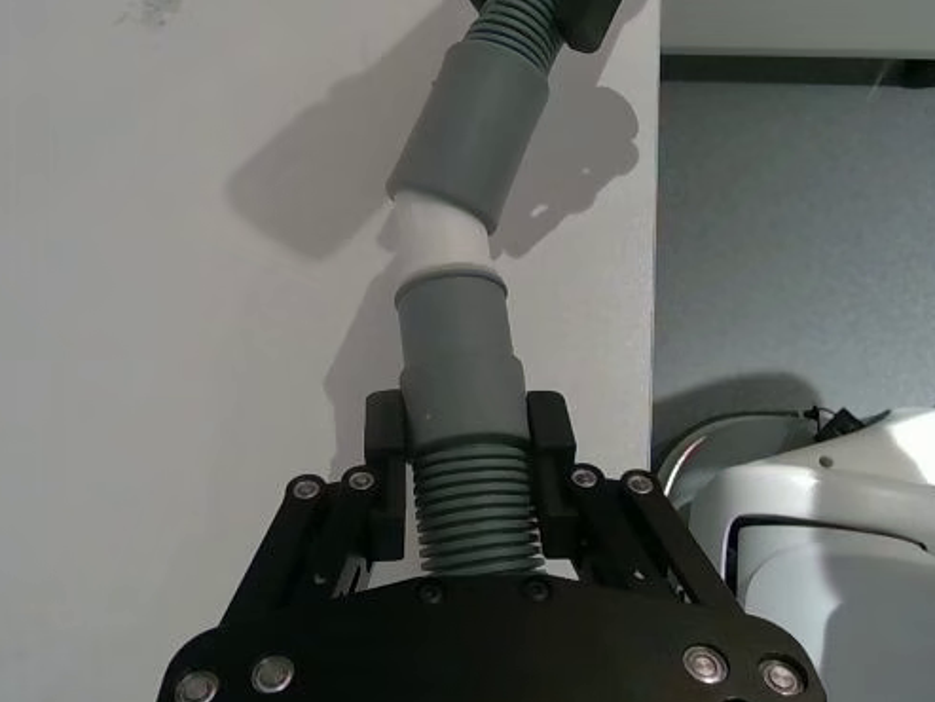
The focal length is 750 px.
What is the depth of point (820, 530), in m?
0.47
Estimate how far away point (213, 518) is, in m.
0.21
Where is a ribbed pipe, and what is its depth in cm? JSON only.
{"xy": [473, 486], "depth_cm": 14.2}
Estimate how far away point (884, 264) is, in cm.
107.7
